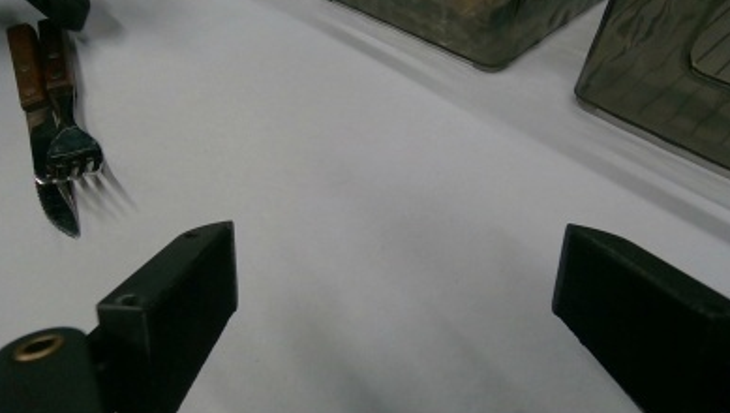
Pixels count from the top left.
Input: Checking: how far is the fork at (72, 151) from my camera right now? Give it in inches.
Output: About 7.4 in from the camera.
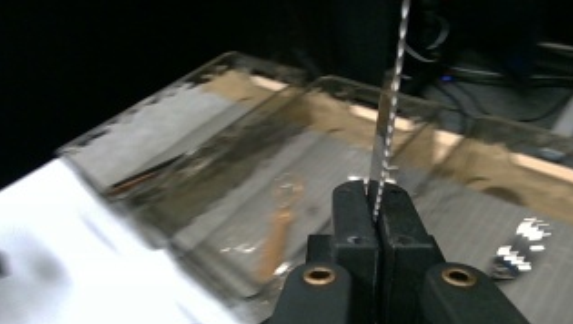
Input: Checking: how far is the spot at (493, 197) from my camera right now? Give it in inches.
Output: About 14.4 in from the camera.
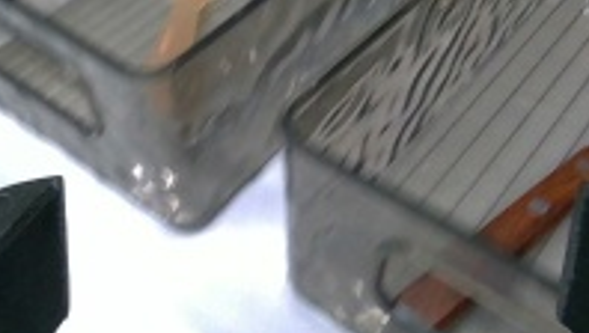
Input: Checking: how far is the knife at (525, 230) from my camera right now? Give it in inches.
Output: About 8.5 in from the camera.
